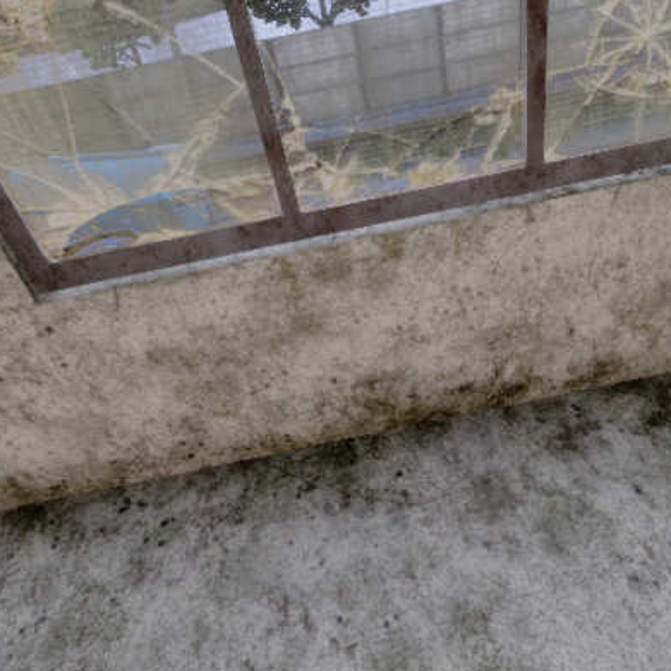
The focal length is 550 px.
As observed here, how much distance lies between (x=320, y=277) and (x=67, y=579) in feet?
4.28

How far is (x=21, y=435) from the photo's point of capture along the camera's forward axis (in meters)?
1.98

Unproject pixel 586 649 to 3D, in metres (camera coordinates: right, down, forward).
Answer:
(0.64, 0.80, 1.31)

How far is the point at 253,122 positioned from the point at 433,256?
20648mm

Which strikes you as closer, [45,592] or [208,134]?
[45,592]

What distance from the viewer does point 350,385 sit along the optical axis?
1.95 meters

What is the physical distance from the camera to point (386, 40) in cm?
1939

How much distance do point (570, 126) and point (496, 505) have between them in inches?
743

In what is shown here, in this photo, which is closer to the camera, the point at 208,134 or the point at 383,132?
the point at 383,132

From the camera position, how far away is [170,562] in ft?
5.96

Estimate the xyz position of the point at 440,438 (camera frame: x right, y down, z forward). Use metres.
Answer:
(0.40, 0.39, 2.00)

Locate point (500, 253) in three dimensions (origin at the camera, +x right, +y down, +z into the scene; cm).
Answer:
(52, -25, 169)

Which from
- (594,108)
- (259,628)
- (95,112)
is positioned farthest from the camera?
(95,112)

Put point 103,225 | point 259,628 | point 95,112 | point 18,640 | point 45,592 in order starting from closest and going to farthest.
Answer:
point 259,628 < point 18,640 < point 45,592 < point 103,225 < point 95,112

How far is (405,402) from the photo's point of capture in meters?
2.01

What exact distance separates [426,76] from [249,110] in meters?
6.46

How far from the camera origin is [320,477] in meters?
1.97

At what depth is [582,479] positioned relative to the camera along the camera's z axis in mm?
1718

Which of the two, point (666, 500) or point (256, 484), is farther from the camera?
point (256, 484)

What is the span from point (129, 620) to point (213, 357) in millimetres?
840

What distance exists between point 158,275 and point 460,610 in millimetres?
1307

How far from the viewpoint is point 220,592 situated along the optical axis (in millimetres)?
1682

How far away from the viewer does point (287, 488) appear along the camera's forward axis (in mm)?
1963
